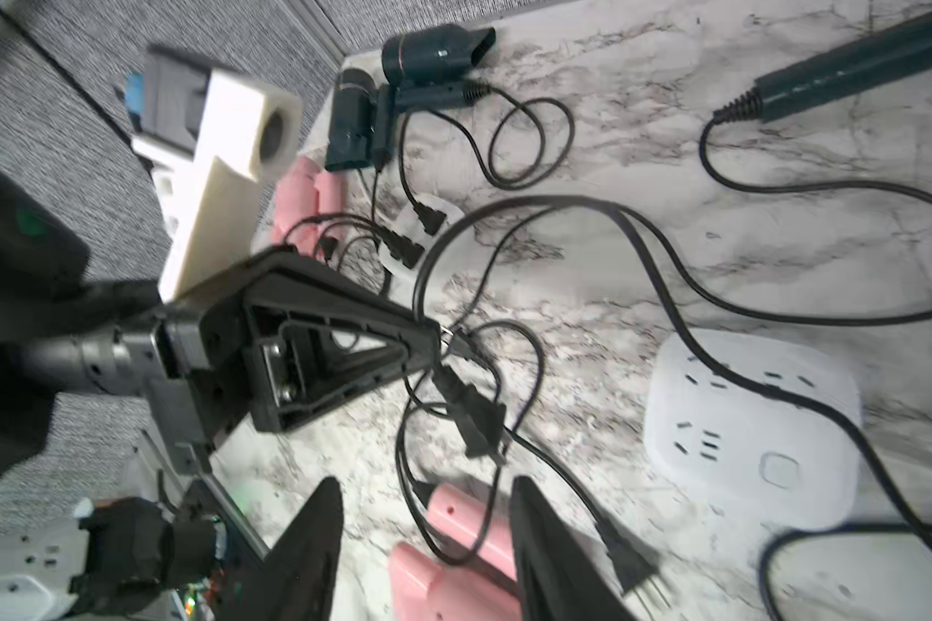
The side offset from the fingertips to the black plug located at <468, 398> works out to 0.7 in right.
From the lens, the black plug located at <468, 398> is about 6.6 in away.
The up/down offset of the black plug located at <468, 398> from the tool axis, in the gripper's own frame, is 1.1 in down.
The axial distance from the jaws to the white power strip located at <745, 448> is 3.9 in.
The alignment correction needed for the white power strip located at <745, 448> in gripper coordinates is 7.5 in right and 3.6 in down.
